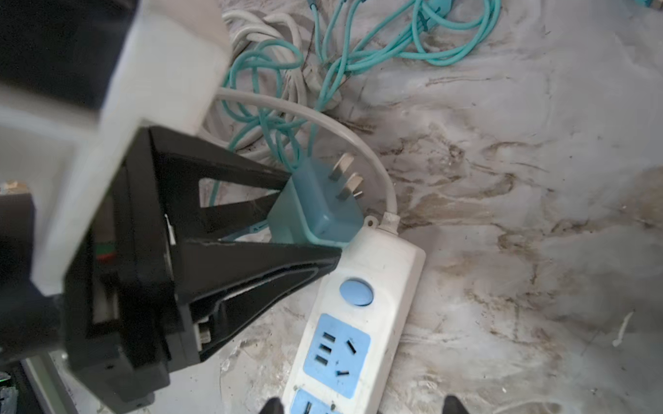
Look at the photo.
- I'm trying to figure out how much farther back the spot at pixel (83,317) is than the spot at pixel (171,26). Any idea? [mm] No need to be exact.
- roughly 30 mm
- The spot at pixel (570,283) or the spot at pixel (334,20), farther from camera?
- the spot at pixel (334,20)
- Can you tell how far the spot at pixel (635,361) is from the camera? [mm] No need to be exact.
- roughly 141 mm
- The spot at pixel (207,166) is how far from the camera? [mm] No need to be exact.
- roughly 161 mm
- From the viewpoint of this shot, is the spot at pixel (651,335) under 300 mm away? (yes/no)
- yes
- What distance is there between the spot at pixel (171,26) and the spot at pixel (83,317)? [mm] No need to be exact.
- roughly 81 mm
